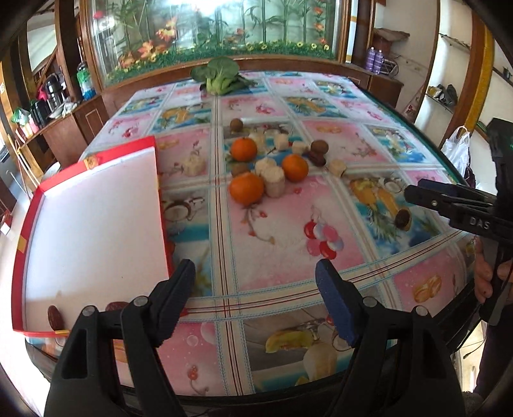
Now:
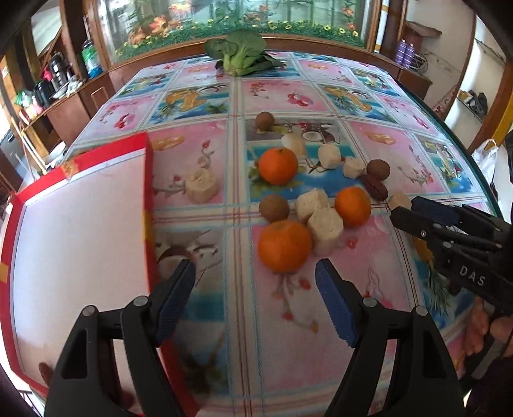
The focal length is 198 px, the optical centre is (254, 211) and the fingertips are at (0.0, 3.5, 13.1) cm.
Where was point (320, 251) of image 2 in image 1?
[271, 193]
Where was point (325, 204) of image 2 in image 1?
[273, 165]
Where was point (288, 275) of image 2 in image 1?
[251, 209]
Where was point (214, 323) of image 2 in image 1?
[201, 242]
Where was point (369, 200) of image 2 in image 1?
[306, 163]
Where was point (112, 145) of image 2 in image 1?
[127, 145]
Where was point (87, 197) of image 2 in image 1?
[107, 180]
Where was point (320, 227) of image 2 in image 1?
[267, 175]
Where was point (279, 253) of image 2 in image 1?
[241, 188]
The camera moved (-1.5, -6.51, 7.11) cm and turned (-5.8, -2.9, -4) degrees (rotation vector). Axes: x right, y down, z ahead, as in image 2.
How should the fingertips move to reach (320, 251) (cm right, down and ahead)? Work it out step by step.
In image 1: (271, 193)
Lens distortion: small
Corrected for the turn = (271, 193) rotated by (5.8, 2.9, 4) degrees = (283, 174)
Shift in y = 174 − 251 = -77 px
Pixels from centre = 174 − 211 = -37 px
Depth = (focal length × move down − pixels from centre × move ahead) / shift = (198 × (-6.51) − (-37) × 7.11) / (-77) = (-1288.98 − (-263.07)) / (-77) = -1025.91 / (-77) = 13.3 cm
Right of the camera ≈ 4.7 cm
Down from the camera ≈ 2.9 cm
From the fingertips = (right, down, depth) − fingertips = (4.7, 2.9, 13.3) − (0.0, 3.5, 13.1) = (4.7, -0.6, 0.2) cm
Between the fingers? maybe
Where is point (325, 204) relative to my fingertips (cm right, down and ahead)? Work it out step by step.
In image 1: (273, 165)
Lens distortion: small
Corrected for the turn = (273, 165) rotated by (5.8, 2.9, 4) degrees = (288, 145)
Shift in y = 145 − 204 = -59 px
Pixels from centre = 145 − 211 = -66 px
Depth = (focal length × move down − pixels from centre × move ahead) / shift = (198 × (-6.51) − (-66) × 7.11) / (-59) = (-1288.98 − (-469.26)) / (-59) = -819.72 / (-59) = 13.9 cm
Right of the camera ≈ 5.2 cm
Down from the camera ≈ -0.5 cm
From the fingertips = (right, down, depth) − fingertips = (5.2, -0.5, 13.9) − (0.0, 3.5, 13.1) = (5.2, -4.0, 0.8) cm
Between the fingers? no
